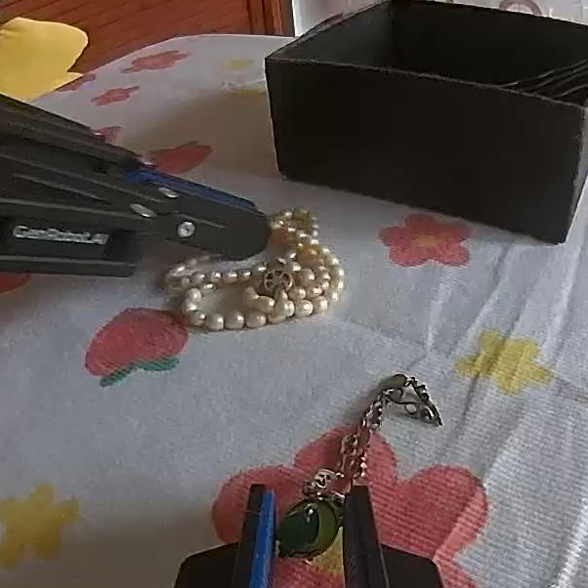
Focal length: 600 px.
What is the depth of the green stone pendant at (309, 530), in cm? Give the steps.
True size ≈ 1.3 cm
Edges: (309, 497), (309, 557)
Size in the image = 557 − 497 = 60 px
Depth = focal length × true size ÷ size in the image = 600 × 1.3 ÷ 60 = 13.0 cm
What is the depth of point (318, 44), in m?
0.248
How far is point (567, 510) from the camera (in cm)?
13.4
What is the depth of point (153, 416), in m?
0.168
